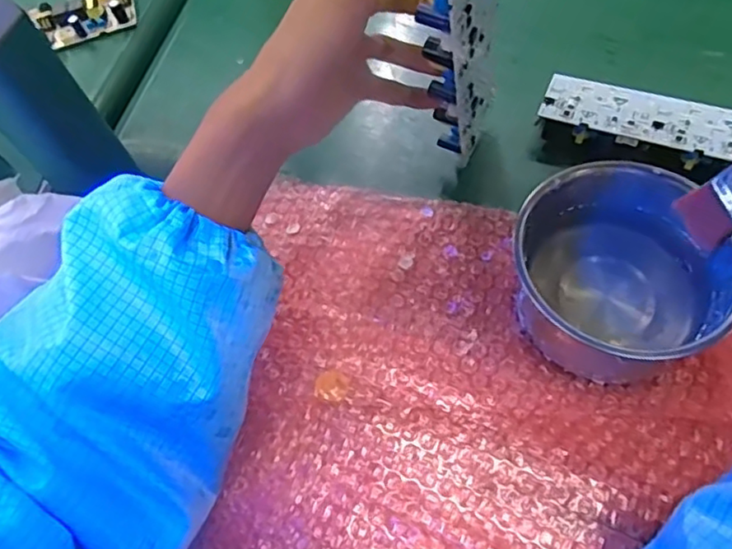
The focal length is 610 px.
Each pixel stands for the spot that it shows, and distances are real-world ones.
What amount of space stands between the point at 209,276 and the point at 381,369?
0.454 feet

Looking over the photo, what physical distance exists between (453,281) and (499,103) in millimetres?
181

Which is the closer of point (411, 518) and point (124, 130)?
point (411, 518)

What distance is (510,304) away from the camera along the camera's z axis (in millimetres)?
399

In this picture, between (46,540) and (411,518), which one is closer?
(46,540)

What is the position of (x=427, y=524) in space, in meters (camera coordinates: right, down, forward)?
(0.034, 0.136, 0.344)

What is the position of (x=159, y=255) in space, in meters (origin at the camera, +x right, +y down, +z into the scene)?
(-0.095, -0.009, 0.281)

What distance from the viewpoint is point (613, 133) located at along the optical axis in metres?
0.45

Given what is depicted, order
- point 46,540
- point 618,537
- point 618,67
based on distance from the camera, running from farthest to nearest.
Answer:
point 618,67, point 618,537, point 46,540

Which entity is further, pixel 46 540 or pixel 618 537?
pixel 618 537

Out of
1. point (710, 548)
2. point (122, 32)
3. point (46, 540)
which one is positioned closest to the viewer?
point (710, 548)

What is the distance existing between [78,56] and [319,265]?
377mm

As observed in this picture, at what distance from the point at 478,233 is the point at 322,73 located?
17.1 cm

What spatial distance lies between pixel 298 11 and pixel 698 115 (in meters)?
0.33

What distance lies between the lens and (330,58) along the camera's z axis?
0.30 m

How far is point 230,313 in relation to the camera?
11.71 inches

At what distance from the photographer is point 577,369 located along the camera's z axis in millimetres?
366

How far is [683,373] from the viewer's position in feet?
1.21

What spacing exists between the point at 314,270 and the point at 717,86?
372 millimetres

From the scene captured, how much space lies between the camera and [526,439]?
1.174 ft

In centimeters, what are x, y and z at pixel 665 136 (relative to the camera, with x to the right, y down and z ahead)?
(21.9, -10.1, 44.0)

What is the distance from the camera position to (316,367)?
0.39 meters

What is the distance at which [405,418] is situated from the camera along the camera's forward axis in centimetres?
37.3
